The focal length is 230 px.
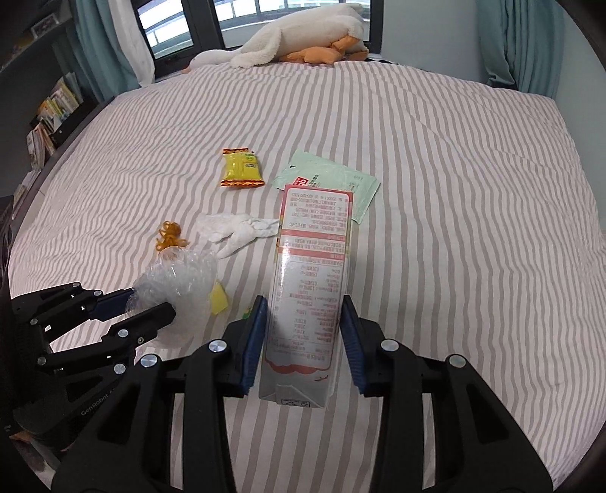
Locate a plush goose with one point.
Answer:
(303,41)

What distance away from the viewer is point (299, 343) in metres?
0.11

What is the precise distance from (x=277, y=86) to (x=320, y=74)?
4.85 inches

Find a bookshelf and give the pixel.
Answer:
(49, 117)

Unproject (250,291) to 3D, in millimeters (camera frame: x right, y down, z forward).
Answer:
(-64, 58, 278)

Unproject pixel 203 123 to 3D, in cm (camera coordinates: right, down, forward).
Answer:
(-23.8, -29.0, 47.3)

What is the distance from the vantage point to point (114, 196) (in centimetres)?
39.3

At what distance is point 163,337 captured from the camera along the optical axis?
14.4 centimetres

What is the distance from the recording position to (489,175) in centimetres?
31.9

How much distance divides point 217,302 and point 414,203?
0.30 meters

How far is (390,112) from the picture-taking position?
0.41 metres

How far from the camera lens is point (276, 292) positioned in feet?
0.37

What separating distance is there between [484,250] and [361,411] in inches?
10.59

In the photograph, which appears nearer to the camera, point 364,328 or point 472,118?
point 364,328

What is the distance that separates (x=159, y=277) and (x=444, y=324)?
0.962ft

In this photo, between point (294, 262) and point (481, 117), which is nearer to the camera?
point (294, 262)

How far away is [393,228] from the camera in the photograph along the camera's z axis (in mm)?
296

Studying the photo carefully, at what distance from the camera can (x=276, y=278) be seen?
11.4cm

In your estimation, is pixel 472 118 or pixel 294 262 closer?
pixel 294 262
